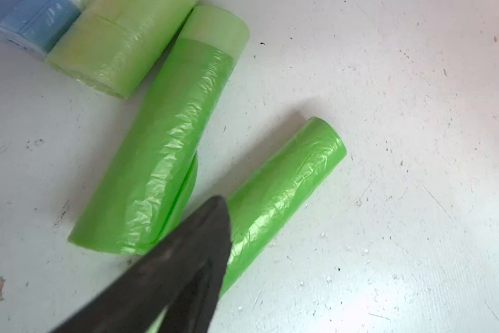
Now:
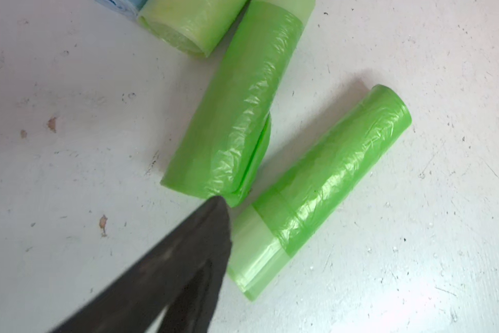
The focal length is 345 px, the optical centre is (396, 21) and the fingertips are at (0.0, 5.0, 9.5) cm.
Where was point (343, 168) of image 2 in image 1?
[273, 206]
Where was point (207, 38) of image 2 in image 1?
[126, 80]
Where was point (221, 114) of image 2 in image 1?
[139, 161]
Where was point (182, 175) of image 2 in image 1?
[93, 230]
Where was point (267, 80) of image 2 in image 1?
[192, 122]
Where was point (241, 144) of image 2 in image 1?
[161, 192]
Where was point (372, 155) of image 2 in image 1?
[304, 191]
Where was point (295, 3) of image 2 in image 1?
[225, 40]
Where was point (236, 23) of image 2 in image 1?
[161, 61]
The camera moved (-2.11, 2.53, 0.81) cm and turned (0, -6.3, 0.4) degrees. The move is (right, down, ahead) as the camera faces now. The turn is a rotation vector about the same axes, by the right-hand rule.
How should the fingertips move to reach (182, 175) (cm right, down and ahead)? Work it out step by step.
Same point in image 1: (93, 230)
Lens distortion: small, but non-square pixels can throw off triangulation
Depth ≈ 19.5 cm
Right of the camera ≈ -12.1 cm
Down from the camera ≈ 8.2 cm
From the fingertips = (right, down, depth) - fingertips = (-12.1, 8.2, 19.5) - (0.0, 5.0, 9.5) = (-12.1, 3.2, 10.0) cm
Between the fingers? no
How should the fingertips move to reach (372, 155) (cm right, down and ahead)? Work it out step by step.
Same point in image 1: (304, 191)
Lens distortion: small, but non-square pixels can throw off triangulation
Depth ≈ 25.0 cm
Right of the camera ≈ -1.7 cm
Down from the camera ≈ 9.1 cm
From the fingertips = (right, down, depth) - fingertips = (-1.7, 9.1, 25.0) - (0.0, 5.0, 9.5) = (-1.7, 4.1, 15.5) cm
Between the fingers? no
